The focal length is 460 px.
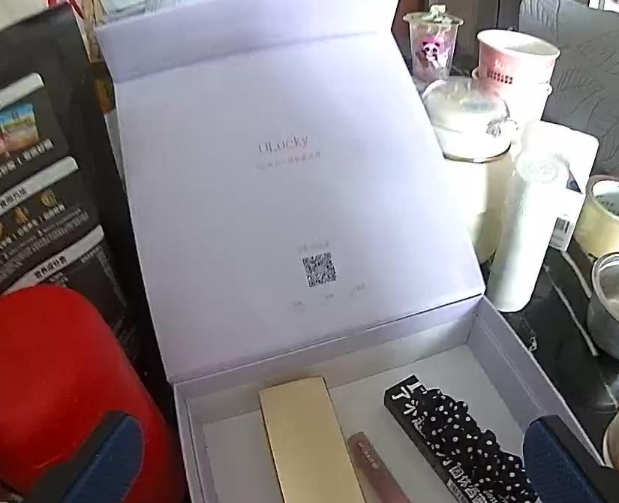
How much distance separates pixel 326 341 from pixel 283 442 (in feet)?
0.23

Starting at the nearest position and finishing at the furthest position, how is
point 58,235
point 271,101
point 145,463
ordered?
point 145,463 → point 58,235 → point 271,101

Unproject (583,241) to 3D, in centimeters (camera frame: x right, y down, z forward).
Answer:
(28.5, -1.4, 42.1)

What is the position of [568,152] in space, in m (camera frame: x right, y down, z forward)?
(0.243, -0.098, 0.379)

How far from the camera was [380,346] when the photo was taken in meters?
0.31

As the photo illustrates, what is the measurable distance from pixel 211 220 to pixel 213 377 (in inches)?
3.93

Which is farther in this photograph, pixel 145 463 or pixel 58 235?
pixel 58 235

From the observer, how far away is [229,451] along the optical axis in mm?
288

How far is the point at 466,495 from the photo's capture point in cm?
23.5

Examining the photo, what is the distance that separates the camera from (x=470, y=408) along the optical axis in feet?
0.98

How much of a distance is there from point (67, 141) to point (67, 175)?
2.0 cm

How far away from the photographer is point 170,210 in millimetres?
292

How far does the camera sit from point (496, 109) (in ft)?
1.05

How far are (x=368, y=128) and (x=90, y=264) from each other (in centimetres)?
21.0

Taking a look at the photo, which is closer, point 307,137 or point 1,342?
point 1,342

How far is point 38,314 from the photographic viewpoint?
0.632 ft

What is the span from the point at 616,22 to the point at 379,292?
2.158 ft

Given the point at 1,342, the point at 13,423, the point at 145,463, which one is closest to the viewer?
the point at 13,423

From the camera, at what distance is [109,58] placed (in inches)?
11.31

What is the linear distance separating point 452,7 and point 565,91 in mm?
2855

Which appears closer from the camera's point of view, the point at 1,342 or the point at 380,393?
the point at 1,342

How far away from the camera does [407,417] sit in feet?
0.92

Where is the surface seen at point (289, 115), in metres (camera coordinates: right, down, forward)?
(-0.015, -0.096, 0.316)
